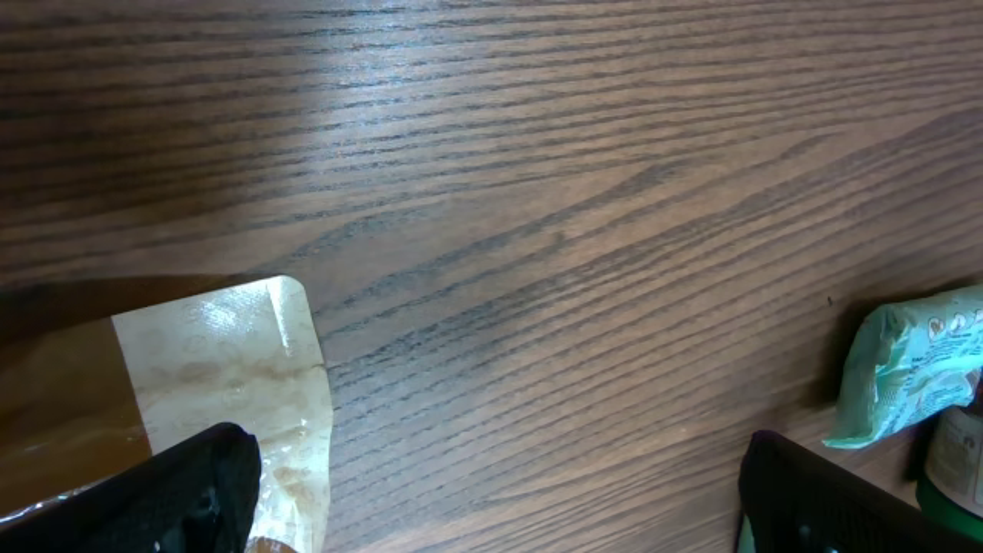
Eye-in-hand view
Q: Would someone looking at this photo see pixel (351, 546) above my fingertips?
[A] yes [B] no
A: B
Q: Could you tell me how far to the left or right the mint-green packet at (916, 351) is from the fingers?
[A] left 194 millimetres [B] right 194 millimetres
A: B
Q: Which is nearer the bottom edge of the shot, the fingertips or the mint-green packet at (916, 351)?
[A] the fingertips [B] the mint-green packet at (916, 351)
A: A
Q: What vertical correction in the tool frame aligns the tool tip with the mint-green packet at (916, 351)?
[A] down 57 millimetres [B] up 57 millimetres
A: A
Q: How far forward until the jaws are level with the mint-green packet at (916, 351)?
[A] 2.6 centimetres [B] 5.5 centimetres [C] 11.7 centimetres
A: C
